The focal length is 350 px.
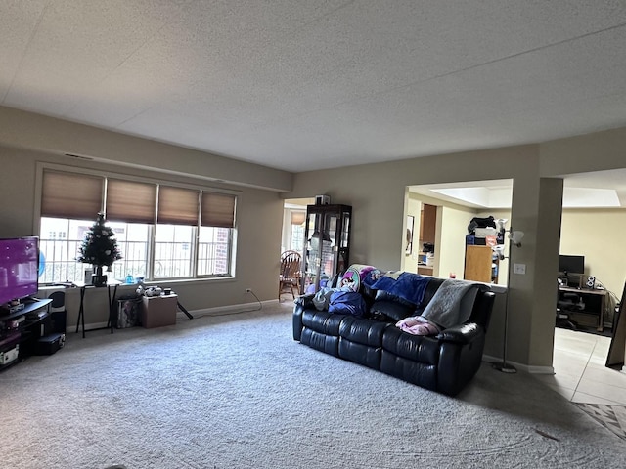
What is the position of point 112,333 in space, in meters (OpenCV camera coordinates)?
(-2.54, 1.26, 4.45)

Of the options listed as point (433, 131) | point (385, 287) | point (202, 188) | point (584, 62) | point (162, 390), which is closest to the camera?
point (584, 62)

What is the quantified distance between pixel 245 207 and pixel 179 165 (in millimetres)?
1602

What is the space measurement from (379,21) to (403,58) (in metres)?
0.42

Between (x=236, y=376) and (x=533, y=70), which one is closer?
(x=533, y=70)

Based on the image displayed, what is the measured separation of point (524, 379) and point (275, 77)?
3.79m

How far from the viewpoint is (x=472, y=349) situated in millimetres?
3375

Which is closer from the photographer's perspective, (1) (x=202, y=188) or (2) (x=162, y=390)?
(2) (x=162, y=390)

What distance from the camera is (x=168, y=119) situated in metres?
3.75

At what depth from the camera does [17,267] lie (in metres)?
3.49

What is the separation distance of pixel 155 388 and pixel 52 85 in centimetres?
273

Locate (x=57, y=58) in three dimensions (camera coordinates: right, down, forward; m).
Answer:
(-1.79, -1.24, 2.46)

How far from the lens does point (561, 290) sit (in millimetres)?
6305

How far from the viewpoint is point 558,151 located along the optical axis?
369 cm

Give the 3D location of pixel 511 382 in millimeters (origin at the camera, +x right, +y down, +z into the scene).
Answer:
(2000, 1497, 3533)

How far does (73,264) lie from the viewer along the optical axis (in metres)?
4.63

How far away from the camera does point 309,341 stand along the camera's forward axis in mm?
4246

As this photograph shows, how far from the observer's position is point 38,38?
2.19 meters

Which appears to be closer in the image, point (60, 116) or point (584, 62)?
point (584, 62)

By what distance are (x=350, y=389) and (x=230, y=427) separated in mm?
1173

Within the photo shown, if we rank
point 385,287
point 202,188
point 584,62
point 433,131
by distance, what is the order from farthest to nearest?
point 202,188 → point 385,287 → point 433,131 → point 584,62

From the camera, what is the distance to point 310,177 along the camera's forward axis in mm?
6359

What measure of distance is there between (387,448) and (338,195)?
4.10 meters
